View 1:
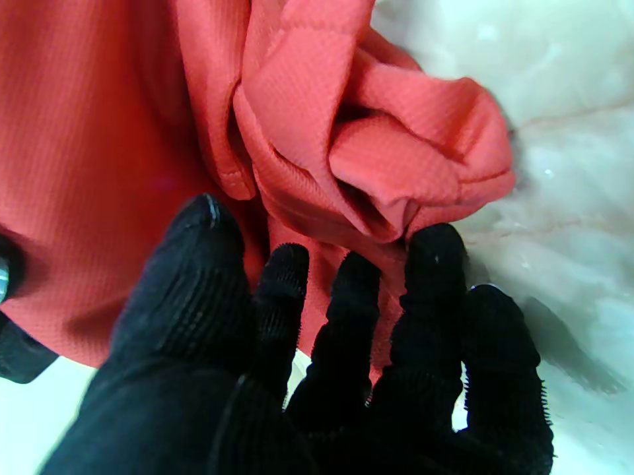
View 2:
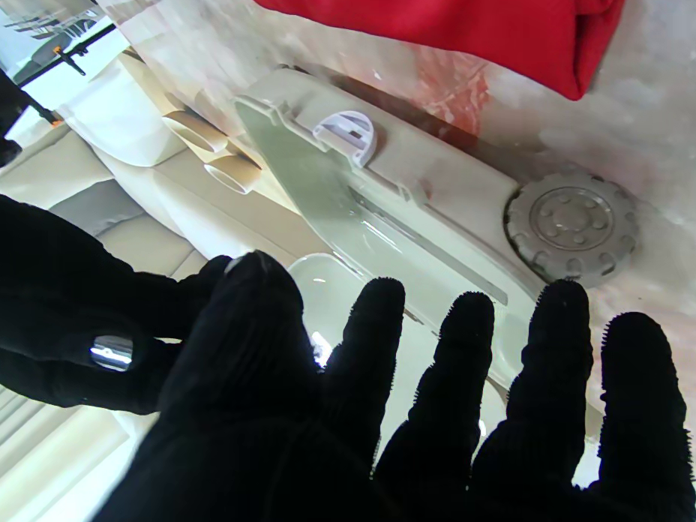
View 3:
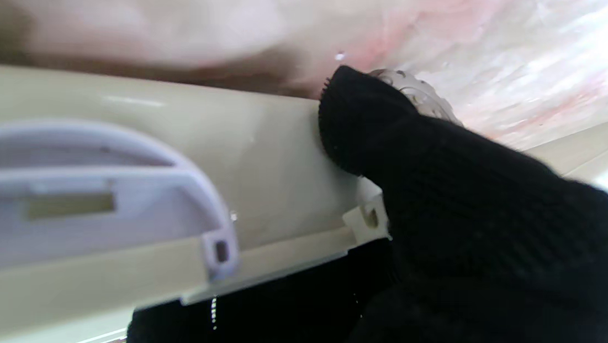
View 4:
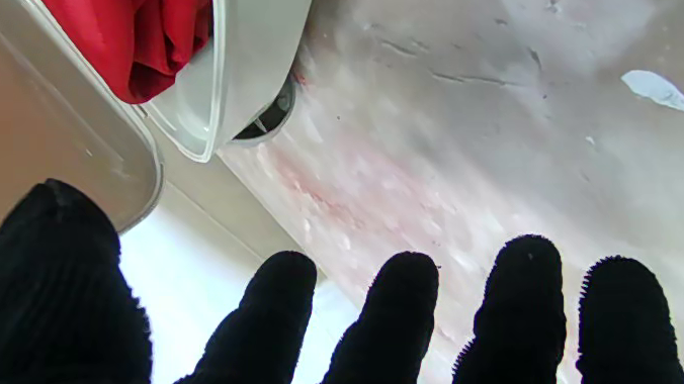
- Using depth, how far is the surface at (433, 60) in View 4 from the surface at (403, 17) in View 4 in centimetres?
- 1.8 centimetres
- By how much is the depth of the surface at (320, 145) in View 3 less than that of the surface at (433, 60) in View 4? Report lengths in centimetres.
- 8.9 centimetres
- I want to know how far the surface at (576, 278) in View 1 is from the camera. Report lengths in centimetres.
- 9.7 centimetres
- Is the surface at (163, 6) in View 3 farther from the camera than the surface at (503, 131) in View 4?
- No
